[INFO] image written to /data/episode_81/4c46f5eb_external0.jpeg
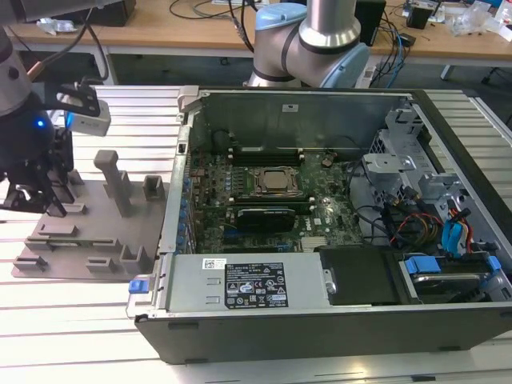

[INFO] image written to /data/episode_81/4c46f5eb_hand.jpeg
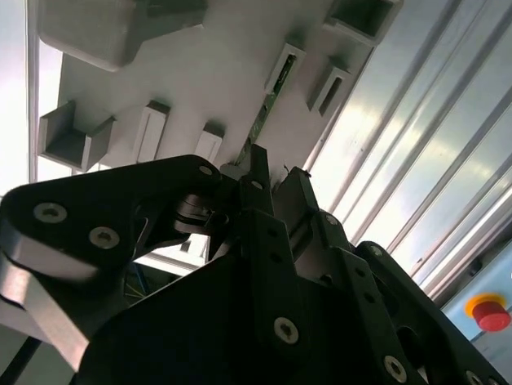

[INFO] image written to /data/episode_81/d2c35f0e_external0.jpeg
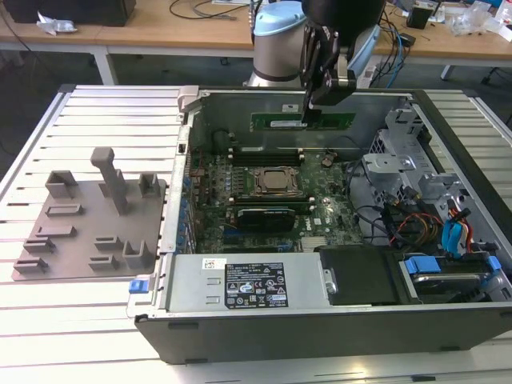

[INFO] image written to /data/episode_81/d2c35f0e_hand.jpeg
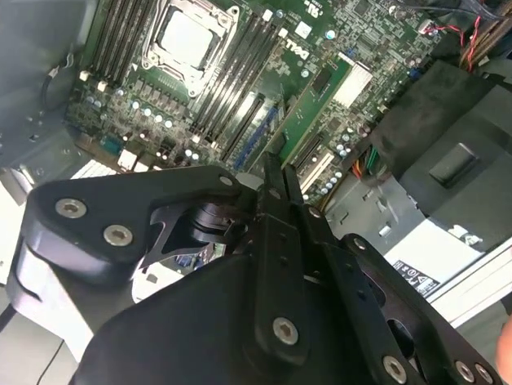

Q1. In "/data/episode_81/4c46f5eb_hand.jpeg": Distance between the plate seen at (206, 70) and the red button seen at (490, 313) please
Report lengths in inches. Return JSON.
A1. {"estimate_in": 13.2}

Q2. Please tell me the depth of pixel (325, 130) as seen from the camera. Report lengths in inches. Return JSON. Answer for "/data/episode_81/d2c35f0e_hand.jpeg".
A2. {"estimate_in": 14.7}

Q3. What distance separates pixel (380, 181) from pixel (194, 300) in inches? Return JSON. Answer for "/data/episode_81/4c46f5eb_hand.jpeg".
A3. {"estimate_in": 10.1}

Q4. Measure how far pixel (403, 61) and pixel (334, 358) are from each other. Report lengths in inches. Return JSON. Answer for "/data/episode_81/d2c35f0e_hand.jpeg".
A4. {"estimate_in": 13.3}

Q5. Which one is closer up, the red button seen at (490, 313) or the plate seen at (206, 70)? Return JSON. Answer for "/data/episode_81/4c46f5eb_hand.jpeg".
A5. {"estimate": "plate"}

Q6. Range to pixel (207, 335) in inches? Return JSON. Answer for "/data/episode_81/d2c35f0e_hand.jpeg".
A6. {"estimate_in": 2.6}

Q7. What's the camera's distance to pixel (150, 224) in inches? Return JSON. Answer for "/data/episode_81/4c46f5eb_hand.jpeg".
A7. {"estimate_in": 4.0}

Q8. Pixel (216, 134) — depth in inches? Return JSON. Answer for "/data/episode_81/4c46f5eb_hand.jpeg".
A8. {"estimate_in": 10.3}

